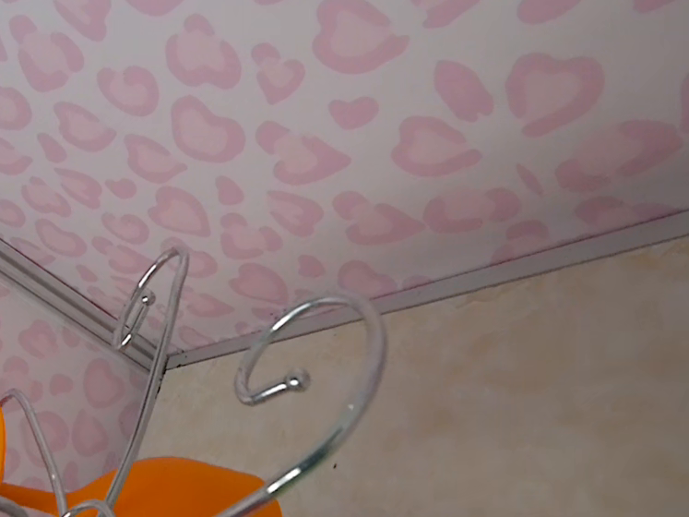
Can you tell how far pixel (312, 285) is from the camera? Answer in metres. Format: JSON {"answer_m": 0.712}
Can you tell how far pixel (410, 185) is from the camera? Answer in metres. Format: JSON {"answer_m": 0.575}
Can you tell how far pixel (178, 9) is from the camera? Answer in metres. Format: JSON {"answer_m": 0.476}
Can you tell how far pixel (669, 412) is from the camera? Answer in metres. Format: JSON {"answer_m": 0.451}
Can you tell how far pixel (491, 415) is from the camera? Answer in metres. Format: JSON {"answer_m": 0.520}
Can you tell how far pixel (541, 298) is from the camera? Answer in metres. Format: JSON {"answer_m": 0.555}
